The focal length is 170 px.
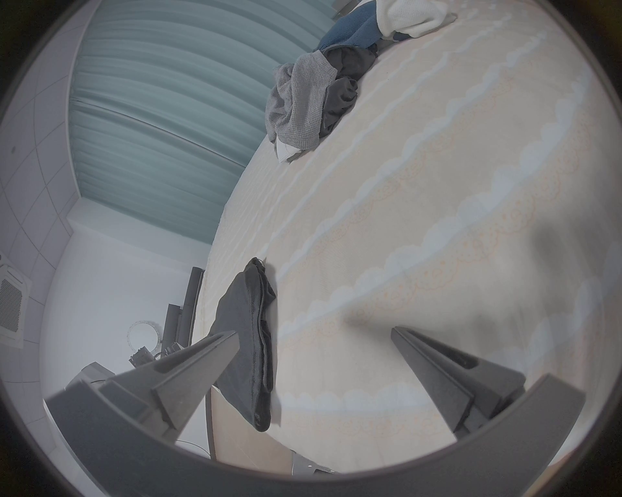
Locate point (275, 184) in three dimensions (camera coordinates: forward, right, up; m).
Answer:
(0.370, -0.083, 0.149)

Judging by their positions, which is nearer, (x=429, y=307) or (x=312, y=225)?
(x=429, y=307)

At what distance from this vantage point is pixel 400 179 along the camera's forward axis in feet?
0.386

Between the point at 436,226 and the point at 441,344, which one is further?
the point at 436,226

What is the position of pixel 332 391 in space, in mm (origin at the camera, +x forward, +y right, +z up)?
(104, 16, -108)

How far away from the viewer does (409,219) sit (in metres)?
0.104

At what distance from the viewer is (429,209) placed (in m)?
0.093

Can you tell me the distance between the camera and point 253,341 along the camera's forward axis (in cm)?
17.9

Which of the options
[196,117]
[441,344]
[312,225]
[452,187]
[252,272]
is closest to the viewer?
[441,344]

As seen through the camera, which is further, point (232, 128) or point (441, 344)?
point (232, 128)

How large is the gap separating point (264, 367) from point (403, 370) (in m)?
0.150

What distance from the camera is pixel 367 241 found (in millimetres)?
127

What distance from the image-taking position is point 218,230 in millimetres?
1283

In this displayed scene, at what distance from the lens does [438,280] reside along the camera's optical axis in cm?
7.9

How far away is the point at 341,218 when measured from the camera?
0.159 meters

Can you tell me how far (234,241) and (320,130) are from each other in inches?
18.07

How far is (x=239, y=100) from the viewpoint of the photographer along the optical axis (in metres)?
1.040

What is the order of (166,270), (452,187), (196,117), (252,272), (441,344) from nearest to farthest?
(441,344) < (452,187) < (252,272) < (196,117) < (166,270)

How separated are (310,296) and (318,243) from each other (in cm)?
5.5

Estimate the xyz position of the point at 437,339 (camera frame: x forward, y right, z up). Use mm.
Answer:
(69, 66, -47)

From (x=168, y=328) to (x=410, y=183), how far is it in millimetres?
2722

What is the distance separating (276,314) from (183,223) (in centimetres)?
269.0

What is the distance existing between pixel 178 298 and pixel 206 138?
2320 millimetres
